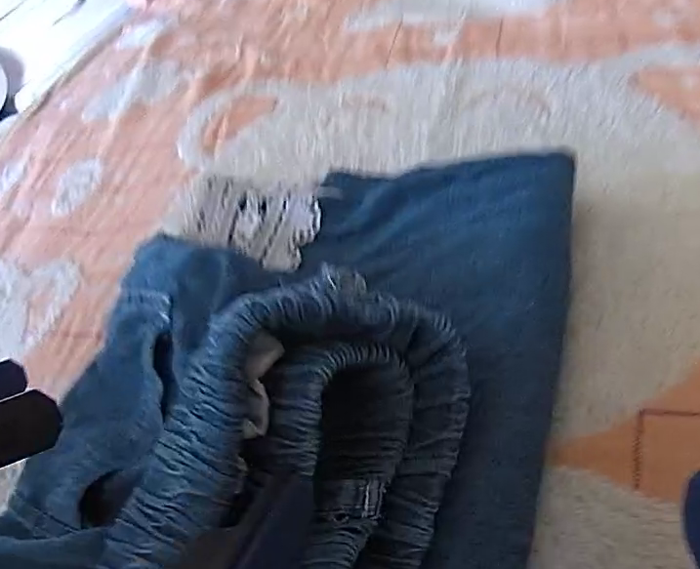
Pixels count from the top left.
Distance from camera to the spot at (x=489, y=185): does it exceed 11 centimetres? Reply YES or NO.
YES.
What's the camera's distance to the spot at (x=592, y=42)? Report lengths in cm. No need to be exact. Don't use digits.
Thirty-one centimetres.
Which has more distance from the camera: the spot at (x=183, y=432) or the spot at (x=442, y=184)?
The spot at (x=442, y=184).
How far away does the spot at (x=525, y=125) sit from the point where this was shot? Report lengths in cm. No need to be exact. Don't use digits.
Twenty-seven centimetres.
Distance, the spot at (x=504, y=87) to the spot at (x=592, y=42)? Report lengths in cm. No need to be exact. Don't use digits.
Six centimetres.
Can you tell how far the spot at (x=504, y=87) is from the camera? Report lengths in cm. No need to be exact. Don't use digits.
Thirty centimetres.
